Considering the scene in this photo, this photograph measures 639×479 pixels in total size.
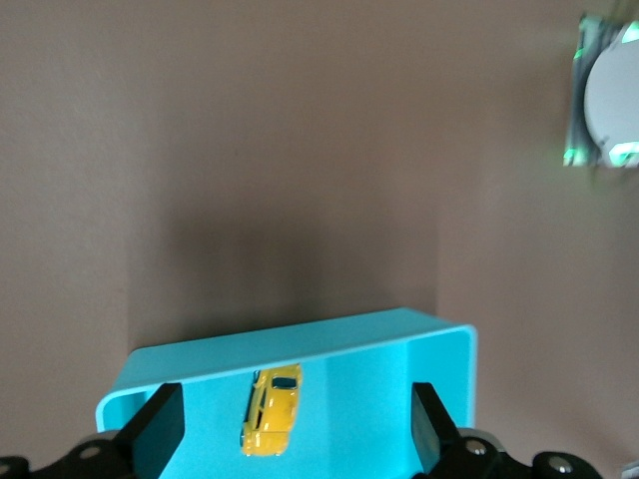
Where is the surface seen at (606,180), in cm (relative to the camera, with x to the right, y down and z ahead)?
(40.8, -9.2, 55.1)

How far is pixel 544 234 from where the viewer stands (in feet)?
1.693

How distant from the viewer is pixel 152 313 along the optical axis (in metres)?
0.344

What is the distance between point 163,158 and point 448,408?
0.385 meters

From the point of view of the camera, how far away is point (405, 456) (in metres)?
0.466

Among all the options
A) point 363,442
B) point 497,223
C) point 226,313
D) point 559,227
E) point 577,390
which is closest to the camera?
point 226,313

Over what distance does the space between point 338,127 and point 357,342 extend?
8.33 inches

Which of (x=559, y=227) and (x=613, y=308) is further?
(x=613, y=308)

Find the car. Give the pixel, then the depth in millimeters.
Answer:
[273,411], 336 millimeters

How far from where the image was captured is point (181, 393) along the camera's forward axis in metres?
0.150

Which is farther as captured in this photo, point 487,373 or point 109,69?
point 487,373

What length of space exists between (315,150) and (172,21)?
0.164 metres

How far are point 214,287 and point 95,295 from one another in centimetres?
9.8

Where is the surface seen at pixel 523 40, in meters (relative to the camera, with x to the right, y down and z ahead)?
(0.244, -0.247, 0.466)

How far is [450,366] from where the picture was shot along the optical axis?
409 millimetres

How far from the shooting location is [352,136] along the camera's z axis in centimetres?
39.7

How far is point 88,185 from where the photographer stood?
1.032 ft

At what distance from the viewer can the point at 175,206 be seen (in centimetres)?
34.1
